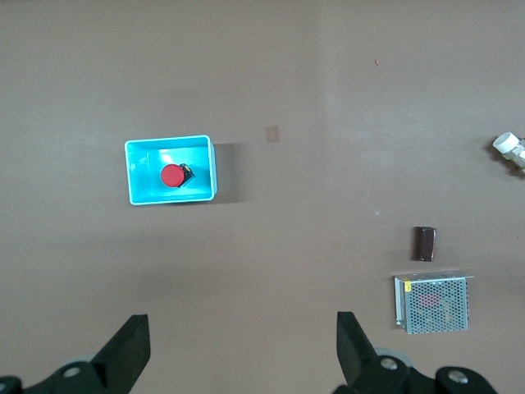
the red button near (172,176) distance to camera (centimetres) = 52.3
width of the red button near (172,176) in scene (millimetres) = 38
